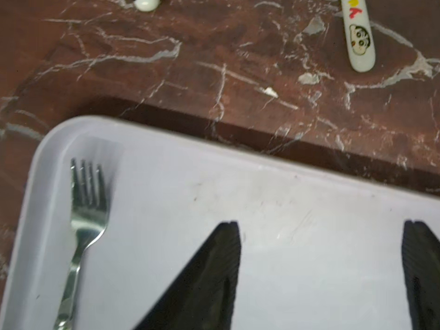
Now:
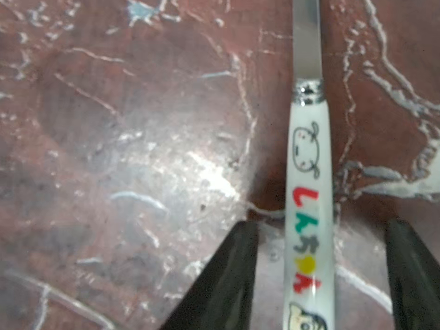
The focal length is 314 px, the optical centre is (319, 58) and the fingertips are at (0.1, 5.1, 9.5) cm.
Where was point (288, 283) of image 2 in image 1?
[347, 15]
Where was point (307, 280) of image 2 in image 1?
[355, 10]
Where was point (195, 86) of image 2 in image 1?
out of view
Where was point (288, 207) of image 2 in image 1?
out of view
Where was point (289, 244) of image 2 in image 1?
out of view
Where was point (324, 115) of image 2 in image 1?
out of view
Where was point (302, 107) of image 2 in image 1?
out of view
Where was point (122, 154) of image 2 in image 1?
out of view
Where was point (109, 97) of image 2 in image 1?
out of view
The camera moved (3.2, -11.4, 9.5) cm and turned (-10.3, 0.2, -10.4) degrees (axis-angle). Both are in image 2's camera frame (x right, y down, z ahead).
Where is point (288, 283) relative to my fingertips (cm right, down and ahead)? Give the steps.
In image 1: (347, 15)
Lens distortion: small
With the camera's turn undone = (347, 15) rotated by (10.3, -0.2, 10.4) degrees = (360, -38)
Parallax in y = -38 - 283 = -321 px
Pixels from centre = -38 - 58 = -96 px
Depth = (focal length * move down - pixels from centre * move ahead) / parallax = (314 * (-11.4) - (-96) * 9.5) / (-321) = (-3579.6 - (-912)) / (-321) = -2667.6 / (-321) = 8.3 cm
Right of the camera: about -0.8 cm
Down from the camera: about 5.6 cm
Offset = (right, down, depth) - fingertips = (-0.8, 5.6, 8.3) - (0.1, 5.1, 9.5) = (-0.9, 0.5, -1.2) cm
Between the fingers? yes
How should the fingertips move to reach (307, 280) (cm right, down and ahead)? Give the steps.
In image 1: (355, 10)
Lens distortion: small
With the camera's turn undone = (355, 10) rotated by (10.3, -0.2, 10.4) degrees = (369, -42)
Parallax in y = -42 - 280 = -322 px
Pixels from centre = -42 - 58 = -100 px
Depth = (focal length * move down - pixels from centre * move ahead) / parallax = (314 * (-11.4) - (-100) * 9.5) / (-322) = (-3579.6 - (-950)) / (-322) = -2629.6 / (-322) = 8.2 cm
Right of the camera: about -0.3 cm
Down from the camera: about 5.4 cm
Offset = (right, down, depth) - fingertips = (-0.3, 5.4, 8.2) - (0.1, 5.1, 9.5) = (-0.4, 0.3, -1.3) cm
Between the fingers? yes
